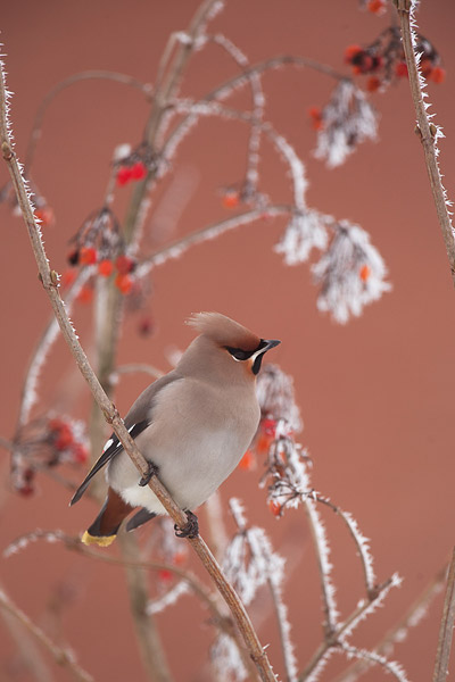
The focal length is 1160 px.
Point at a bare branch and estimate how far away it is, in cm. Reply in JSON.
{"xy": [209, 234], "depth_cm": 84.8}
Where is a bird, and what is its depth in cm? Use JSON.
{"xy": [183, 429], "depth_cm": 70.0}
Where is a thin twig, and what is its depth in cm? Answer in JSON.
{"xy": [44, 354], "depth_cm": 84.8}
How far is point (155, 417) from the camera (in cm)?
71.5
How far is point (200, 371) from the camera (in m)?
0.699
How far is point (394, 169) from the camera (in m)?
1.110
